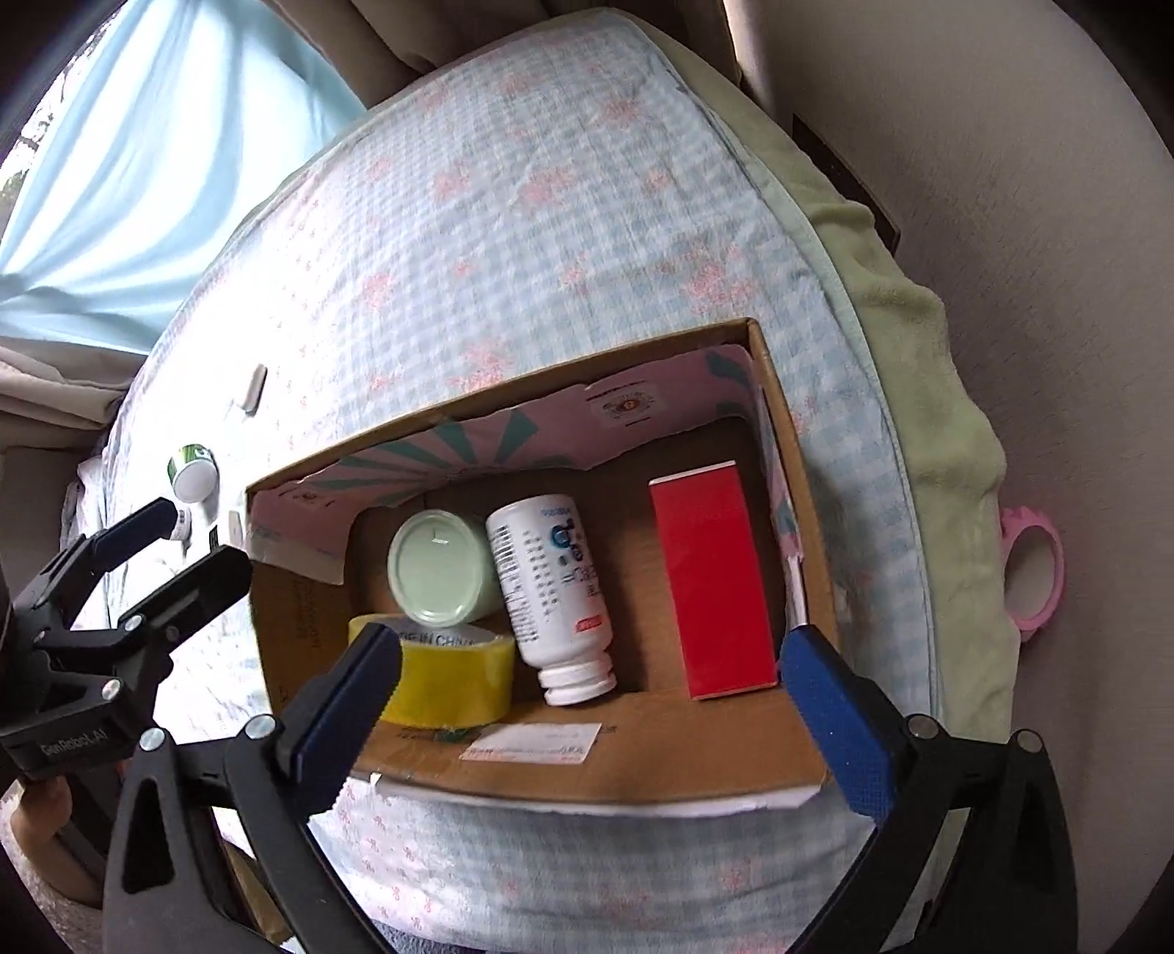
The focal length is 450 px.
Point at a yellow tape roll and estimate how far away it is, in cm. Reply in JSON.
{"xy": [448, 676], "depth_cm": 20.6}
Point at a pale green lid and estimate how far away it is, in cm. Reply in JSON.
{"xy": [441, 566], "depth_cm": 24.7}
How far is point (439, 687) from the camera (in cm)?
20.3
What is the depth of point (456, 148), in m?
0.335
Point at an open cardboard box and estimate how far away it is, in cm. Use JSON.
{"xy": [514, 393], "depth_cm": 17.7}
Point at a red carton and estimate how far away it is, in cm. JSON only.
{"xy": [712, 580], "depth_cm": 19.4}
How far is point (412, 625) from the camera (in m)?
0.251
